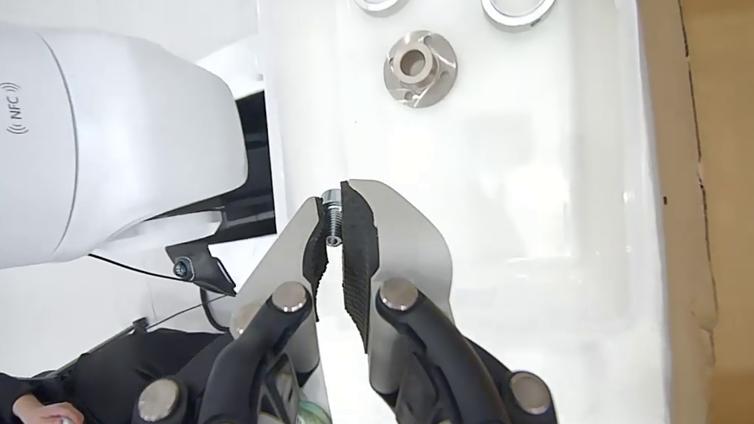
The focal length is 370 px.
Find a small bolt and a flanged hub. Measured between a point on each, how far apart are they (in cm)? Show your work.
Small bolt: pixel (330, 214), depth ≈ 12.7 cm
Flanged hub: pixel (439, 73), depth ≈ 25.9 cm
Offset across the image ≈ 11.9 cm
Depth offset = 25.9 − 12.7 = 13.2 cm
Total distance = √(offset across the image² + depth offset²) = √(11.9² + 13.2²) = 17.8 cm
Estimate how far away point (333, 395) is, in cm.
34.1
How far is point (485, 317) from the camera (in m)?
0.282
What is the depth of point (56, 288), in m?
1.680
